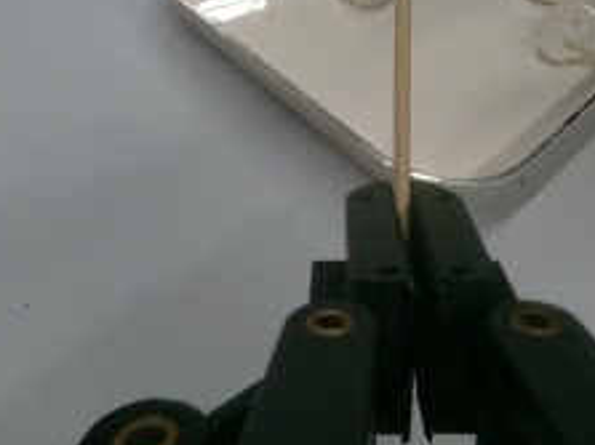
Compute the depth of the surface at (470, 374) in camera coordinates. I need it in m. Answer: around 0.076 meters
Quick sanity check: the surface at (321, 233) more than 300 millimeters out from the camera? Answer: no
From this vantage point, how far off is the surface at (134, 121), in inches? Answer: around 7.2 inches
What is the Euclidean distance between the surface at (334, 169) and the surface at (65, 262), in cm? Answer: around 7.9 centimeters
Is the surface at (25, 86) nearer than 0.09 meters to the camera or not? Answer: no
